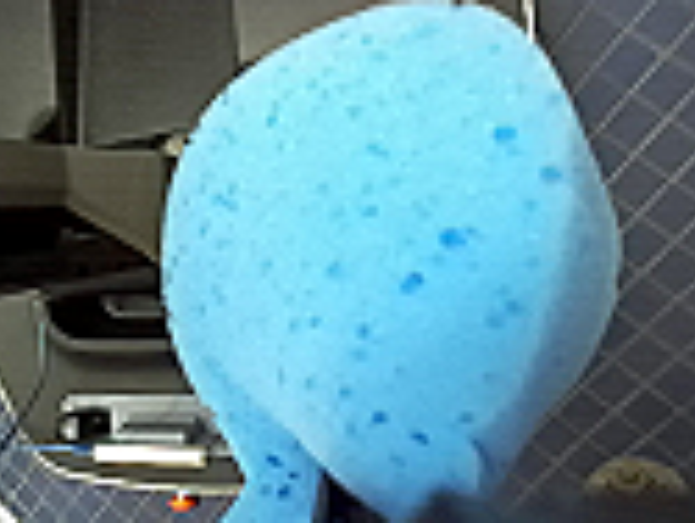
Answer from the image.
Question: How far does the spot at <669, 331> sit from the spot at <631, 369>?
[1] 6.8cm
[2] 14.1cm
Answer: 1

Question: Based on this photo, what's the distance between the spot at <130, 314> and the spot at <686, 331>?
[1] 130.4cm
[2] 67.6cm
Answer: 2

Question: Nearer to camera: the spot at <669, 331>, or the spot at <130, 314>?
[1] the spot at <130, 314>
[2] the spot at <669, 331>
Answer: 1

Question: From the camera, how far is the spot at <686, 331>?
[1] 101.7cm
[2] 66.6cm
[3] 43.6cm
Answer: 2

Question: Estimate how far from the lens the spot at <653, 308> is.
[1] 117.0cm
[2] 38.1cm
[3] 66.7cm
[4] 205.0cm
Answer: 3

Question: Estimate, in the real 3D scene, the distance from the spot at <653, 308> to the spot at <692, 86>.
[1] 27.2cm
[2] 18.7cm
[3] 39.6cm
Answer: 1

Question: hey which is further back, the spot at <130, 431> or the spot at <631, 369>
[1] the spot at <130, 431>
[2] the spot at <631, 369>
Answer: 2

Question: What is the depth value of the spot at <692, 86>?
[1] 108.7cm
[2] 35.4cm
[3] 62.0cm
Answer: 3

